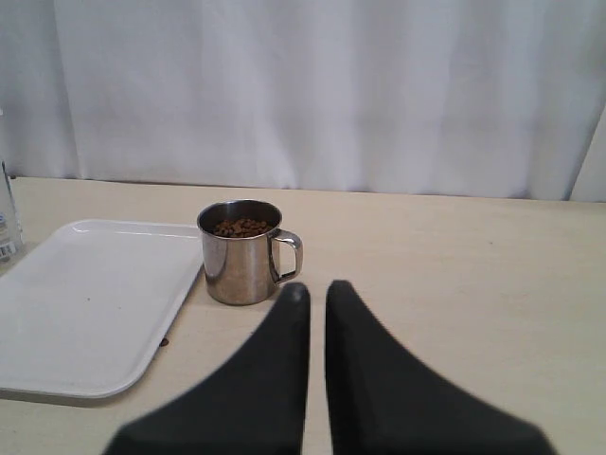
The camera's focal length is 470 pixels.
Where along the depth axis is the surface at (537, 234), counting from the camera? 24.1 inches
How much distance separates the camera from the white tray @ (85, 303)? 18.4 inches
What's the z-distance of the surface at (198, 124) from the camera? 27.6 inches
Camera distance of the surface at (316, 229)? 24.2 inches
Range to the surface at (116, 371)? 15.3 inches
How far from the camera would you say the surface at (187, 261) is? 21.3 inches
